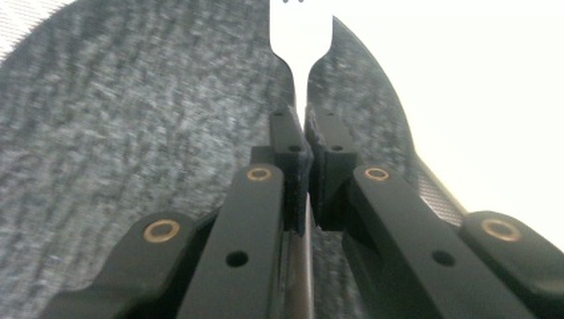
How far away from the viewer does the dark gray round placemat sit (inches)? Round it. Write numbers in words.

six inches

